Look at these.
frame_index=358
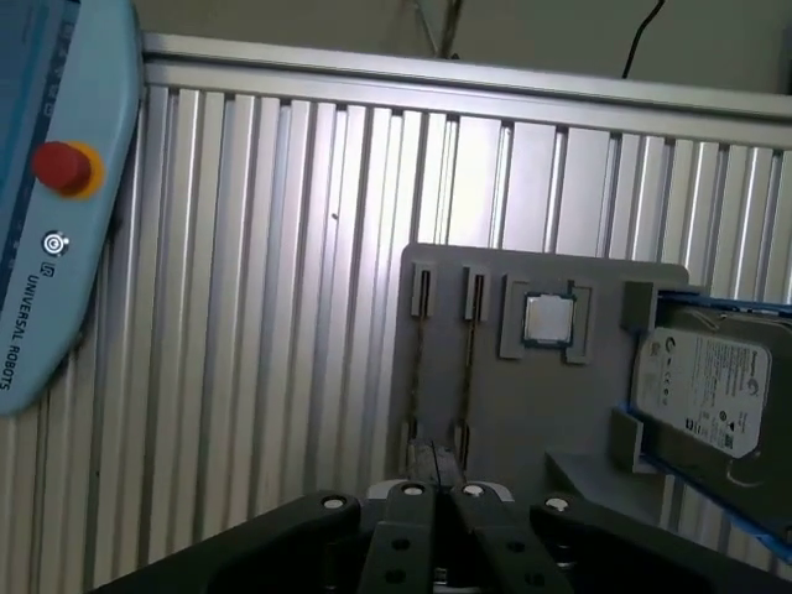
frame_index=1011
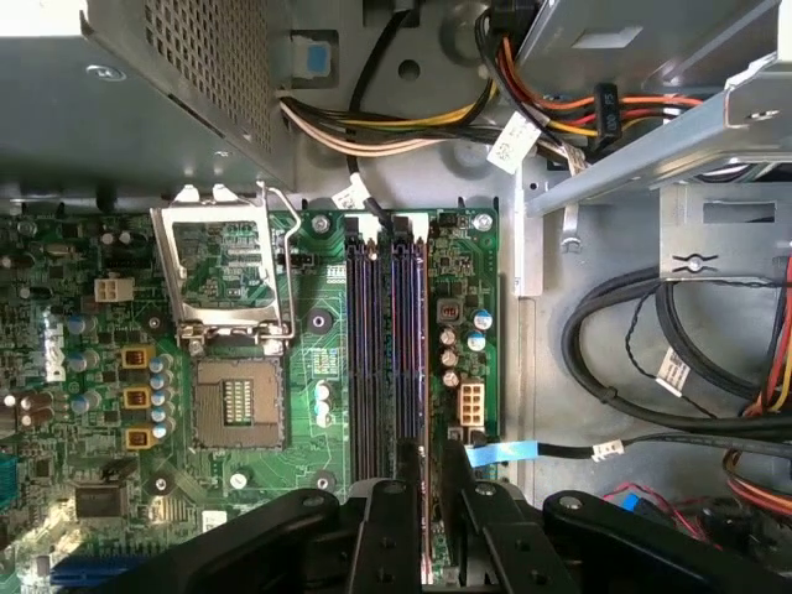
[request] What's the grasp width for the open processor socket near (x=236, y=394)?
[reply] A grasp on the open processor socket near (x=236, y=394) requires a jaw opening of about 4.1 cm.
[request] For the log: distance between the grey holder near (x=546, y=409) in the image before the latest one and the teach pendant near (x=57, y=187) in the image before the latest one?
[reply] A straight line from the grey holder near (x=546, y=409) in the image before the latest one to the teach pendant near (x=57, y=187) in the image before the latest one would be 35.3 cm long.
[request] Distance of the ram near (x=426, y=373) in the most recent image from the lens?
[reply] The estimated depth of the ram near (x=426, y=373) in the most recent image from the camera is 20.8 cm.
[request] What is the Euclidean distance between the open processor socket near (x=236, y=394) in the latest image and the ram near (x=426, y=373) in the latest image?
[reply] As the crow flies, the open processor socket near (x=236, y=394) in the latest image to the ram near (x=426, y=373) in the latest image is 8.7 cm.
